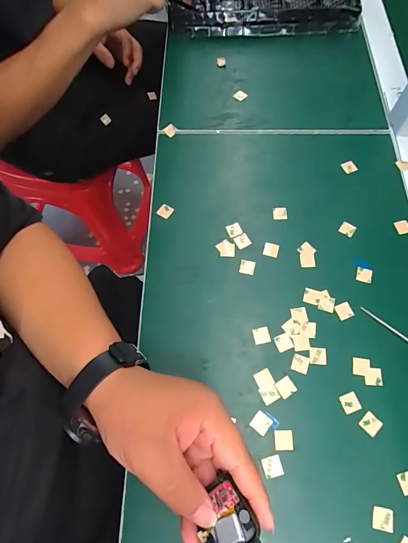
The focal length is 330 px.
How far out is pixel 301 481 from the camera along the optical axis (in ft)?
0.881

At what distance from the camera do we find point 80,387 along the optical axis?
0.257 m

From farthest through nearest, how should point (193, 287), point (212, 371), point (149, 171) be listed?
point (149, 171) → point (193, 287) → point (212, 371)

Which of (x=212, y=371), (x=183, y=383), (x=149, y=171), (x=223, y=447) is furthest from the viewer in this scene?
(x=149, y=171)

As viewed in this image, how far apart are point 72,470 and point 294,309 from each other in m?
0.254

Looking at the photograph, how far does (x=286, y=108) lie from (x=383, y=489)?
1.535 ft

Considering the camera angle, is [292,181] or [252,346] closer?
[252,346]

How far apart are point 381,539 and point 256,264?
253 millimetres

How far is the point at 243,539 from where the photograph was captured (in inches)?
8.40

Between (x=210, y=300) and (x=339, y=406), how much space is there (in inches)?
6.09

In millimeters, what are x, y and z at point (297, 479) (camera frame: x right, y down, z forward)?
(79, 173, 269)

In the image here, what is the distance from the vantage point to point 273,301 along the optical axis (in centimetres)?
32.7

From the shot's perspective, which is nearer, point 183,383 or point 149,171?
point 183,383

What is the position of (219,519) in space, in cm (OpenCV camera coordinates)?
(1.1, 16.8, 22.2)

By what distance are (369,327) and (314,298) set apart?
59mm

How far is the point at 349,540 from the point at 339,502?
25mm

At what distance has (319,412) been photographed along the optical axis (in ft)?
0.943

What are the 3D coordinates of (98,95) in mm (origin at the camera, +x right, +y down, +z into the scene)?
(-192, -325, 608)

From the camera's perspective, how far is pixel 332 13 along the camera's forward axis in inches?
17.92

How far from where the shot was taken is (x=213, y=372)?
12.08 inches

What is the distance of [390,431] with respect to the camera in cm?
27.7

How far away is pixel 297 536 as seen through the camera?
0.255m

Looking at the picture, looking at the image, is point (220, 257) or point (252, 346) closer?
point (252, 346)
